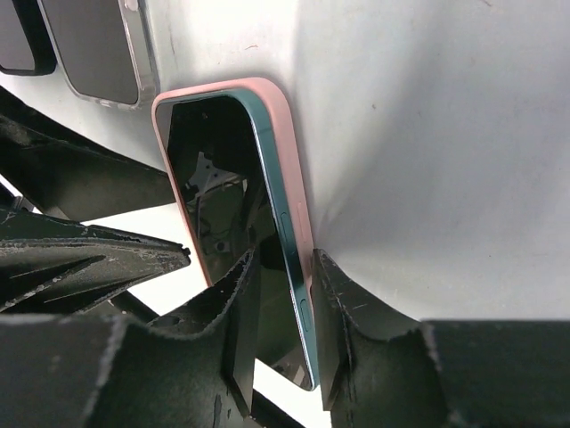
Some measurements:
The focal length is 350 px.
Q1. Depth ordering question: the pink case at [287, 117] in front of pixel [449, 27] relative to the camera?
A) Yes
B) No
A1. B

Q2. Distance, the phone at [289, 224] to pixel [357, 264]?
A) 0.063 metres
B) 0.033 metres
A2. B

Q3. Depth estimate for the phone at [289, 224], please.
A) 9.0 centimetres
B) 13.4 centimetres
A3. B

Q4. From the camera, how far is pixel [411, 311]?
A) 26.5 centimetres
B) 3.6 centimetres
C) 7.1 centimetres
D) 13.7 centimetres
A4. D

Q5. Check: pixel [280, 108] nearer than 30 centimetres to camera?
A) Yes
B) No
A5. A

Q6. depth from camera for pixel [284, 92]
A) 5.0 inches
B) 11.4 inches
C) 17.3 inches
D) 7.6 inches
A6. A

